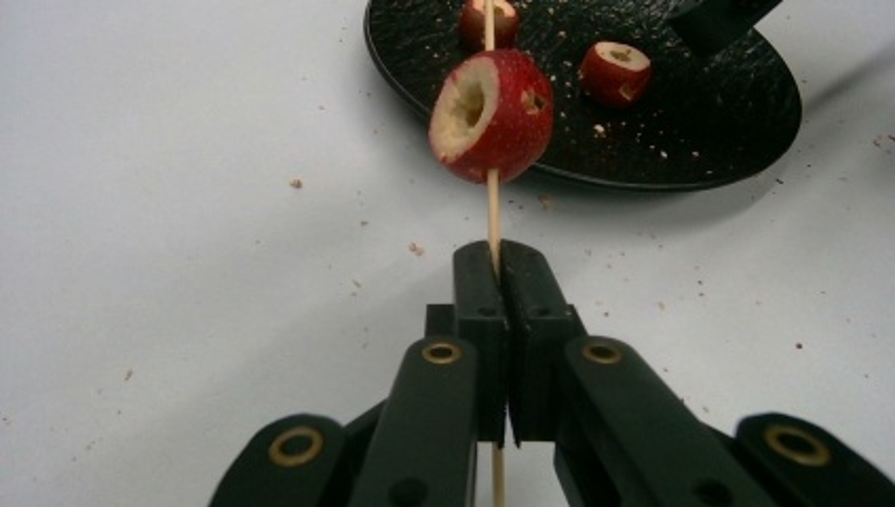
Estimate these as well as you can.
### Hit the round black plate seen at x=687, y=138 from its left side, as seen in the image: would it move toward the picture's middle?
no

### Which side of centre would the round black plate seen at x=687, y=138 appear on in a copy of this photo wrongly mirrored left-to-right twice, right or left?
right

